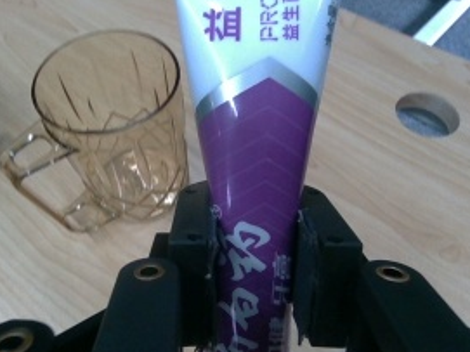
Is the cup's width bigger than 40 millimetres? Yes.
Determine the distance from the cup near (108, 97) to the tube near (255, 32). (in mm) A rough figure will do. 196 millimetres.
